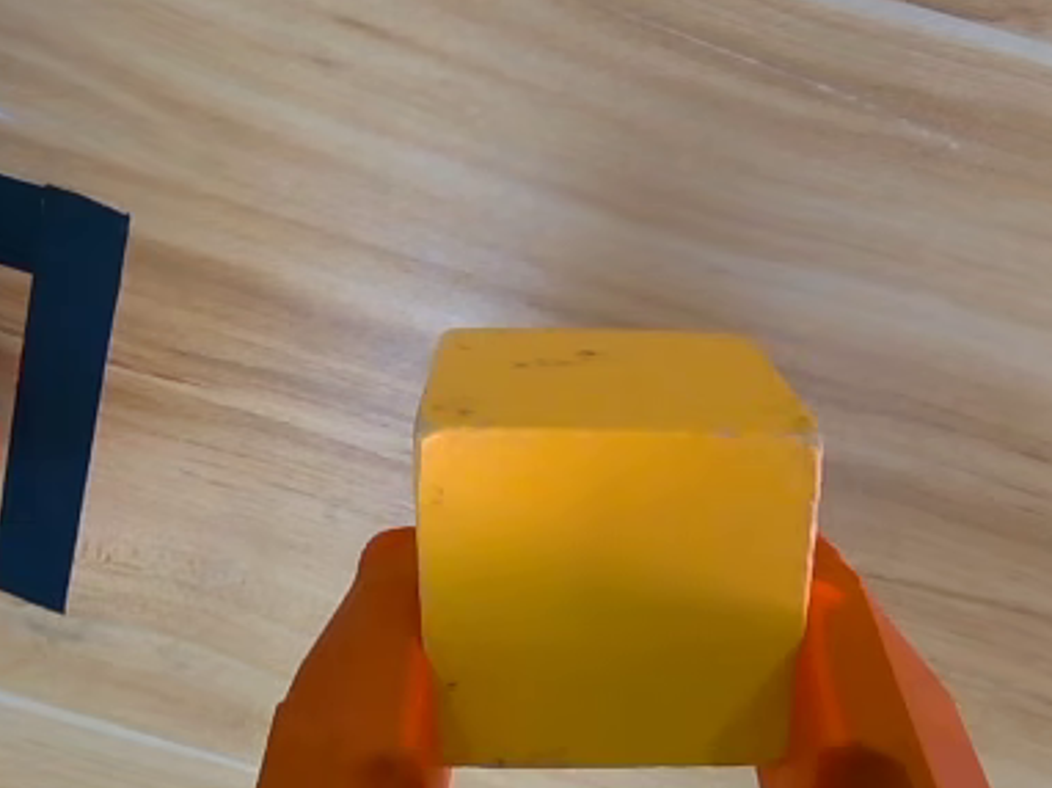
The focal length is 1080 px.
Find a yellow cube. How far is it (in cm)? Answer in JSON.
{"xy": [618, 480], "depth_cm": 11.1}
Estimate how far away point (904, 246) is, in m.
0.231
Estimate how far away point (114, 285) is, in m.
0.245
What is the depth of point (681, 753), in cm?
12.4
